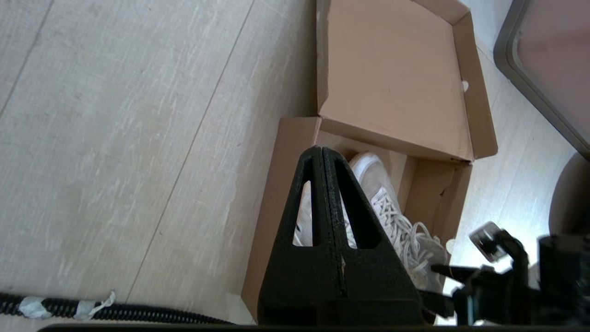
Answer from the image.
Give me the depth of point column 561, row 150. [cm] 90.1 cm
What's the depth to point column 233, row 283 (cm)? 49.3 cm
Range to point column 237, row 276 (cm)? 49.5 cm
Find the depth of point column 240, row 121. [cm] 46.2 cm
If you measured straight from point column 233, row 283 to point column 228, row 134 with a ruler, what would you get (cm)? 24.4 cm
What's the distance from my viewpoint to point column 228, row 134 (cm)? 45.7 cm
